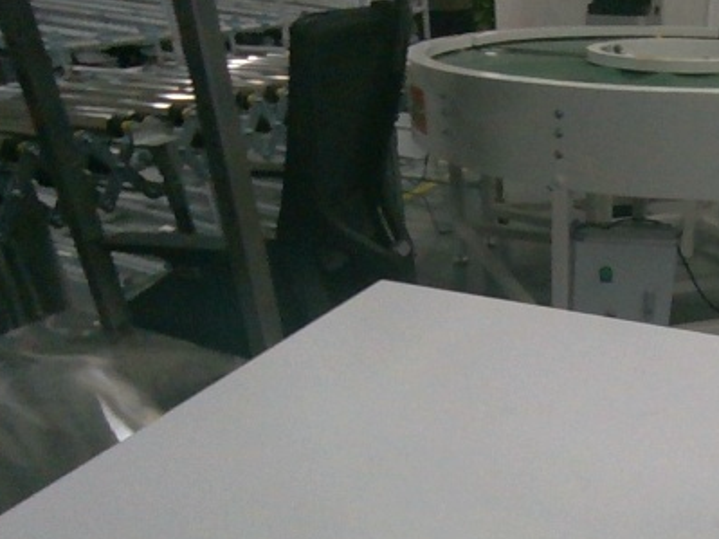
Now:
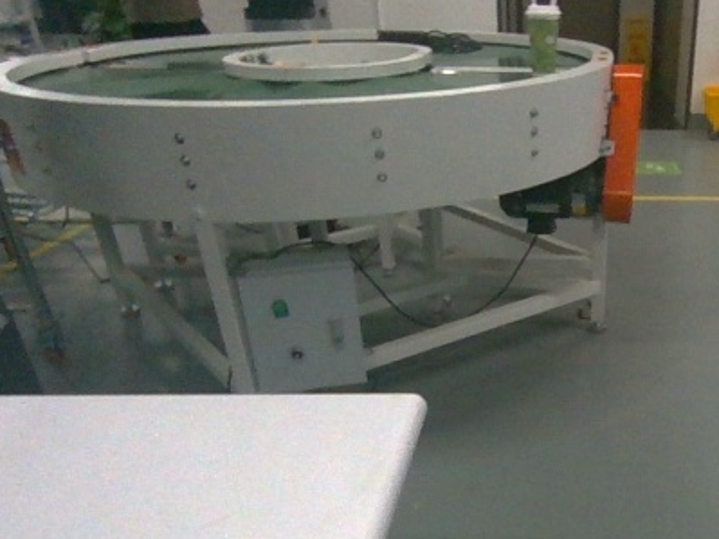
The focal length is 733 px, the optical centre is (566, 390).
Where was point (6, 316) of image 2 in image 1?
[409, 244]
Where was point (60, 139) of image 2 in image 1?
[464, 107]
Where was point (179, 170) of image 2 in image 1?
[551, 141]
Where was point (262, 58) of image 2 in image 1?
[617, 49]
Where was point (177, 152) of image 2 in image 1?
[554, 125]
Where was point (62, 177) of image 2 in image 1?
[457, 138]
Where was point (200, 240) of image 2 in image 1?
[554, 204]
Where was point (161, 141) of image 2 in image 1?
[543, 115]
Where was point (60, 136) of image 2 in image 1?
[464, 104]
